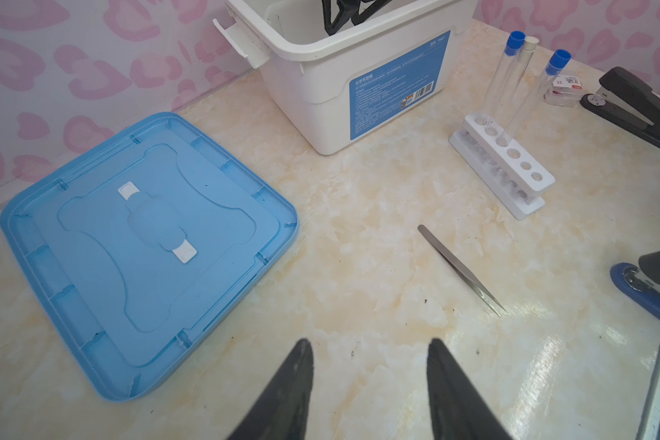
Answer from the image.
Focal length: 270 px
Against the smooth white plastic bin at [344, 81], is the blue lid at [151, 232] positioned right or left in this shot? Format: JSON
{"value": "left"}
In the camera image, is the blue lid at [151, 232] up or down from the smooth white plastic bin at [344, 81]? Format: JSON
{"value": "down"}
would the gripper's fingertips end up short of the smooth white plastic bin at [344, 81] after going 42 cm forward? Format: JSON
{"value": false}
